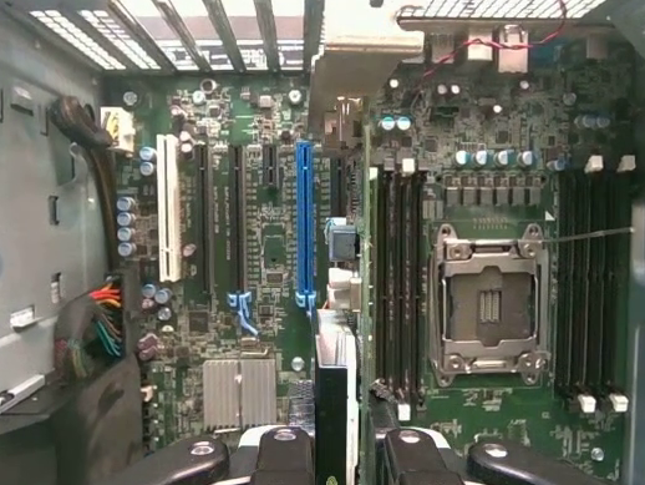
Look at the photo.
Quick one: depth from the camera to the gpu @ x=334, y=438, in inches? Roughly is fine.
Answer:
5 inches
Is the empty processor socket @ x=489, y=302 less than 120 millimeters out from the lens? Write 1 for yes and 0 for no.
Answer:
0
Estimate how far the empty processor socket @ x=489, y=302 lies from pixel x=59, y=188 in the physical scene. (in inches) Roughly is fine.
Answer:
10 inches
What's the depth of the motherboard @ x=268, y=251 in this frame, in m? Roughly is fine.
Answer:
0.30 meters
